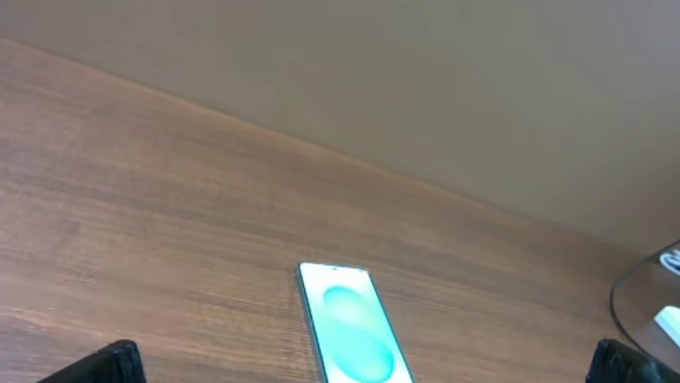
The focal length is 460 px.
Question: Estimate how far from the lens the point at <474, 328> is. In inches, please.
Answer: 16.6 in.

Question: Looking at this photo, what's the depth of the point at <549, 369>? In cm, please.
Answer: 41.2 cm.

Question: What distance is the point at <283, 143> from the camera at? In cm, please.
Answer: 59.3 cm.

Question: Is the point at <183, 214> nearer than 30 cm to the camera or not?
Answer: No.

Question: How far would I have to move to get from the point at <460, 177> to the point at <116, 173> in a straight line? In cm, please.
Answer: 46.7 cm.

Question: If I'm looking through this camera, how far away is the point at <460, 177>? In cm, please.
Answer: 68.7 cm.

